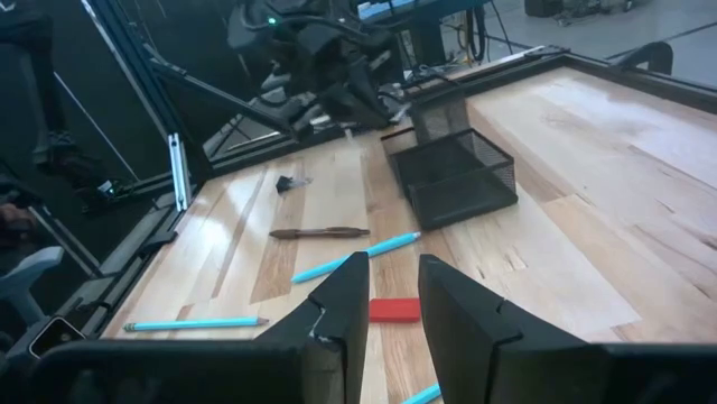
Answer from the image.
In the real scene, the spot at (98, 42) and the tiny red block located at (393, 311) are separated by 344 centimetres, point to point.
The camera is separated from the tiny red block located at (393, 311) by 30 centimetres.
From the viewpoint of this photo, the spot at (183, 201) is 65 centimetres away.
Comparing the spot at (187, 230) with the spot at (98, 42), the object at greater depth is the spot at (98, 42).
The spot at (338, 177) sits 56 centimetres from the camera.
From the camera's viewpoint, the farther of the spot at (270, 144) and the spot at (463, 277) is the spot at (270, 144).
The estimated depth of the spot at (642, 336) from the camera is 23 centimetres.
